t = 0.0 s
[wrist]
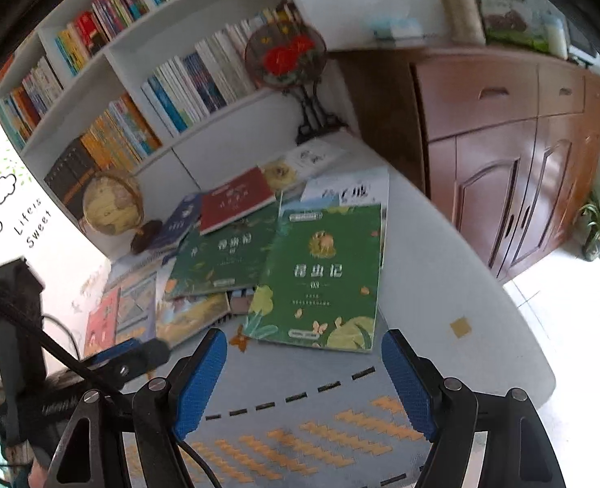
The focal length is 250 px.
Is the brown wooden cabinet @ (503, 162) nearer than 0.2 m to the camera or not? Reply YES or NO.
NO

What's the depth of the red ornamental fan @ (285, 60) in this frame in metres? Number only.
0.509

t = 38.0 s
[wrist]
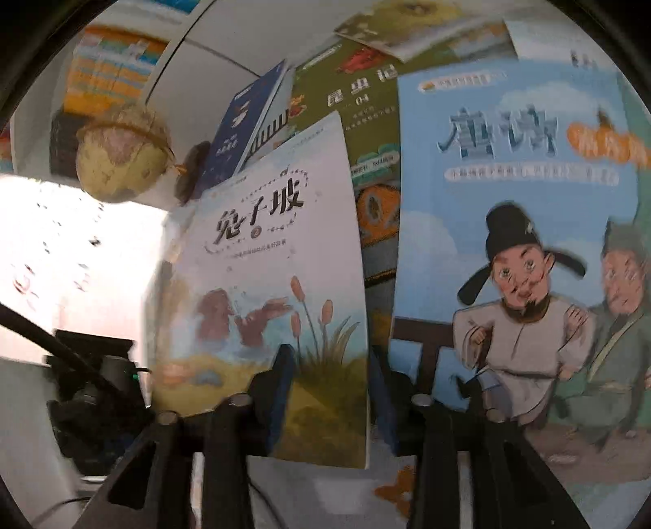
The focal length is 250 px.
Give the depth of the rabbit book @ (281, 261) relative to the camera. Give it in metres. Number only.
0.150

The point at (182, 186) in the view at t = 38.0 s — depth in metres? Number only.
0.394

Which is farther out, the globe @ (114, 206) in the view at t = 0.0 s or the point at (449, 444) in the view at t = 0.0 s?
globe @ (114, 206) in the view at t = 0.0 s

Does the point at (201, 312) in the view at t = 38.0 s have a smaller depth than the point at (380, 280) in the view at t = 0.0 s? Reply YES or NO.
YES

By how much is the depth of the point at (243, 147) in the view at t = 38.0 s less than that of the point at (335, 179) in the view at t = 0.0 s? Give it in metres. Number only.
0.220

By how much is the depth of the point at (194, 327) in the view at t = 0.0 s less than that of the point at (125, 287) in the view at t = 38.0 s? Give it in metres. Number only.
0.699

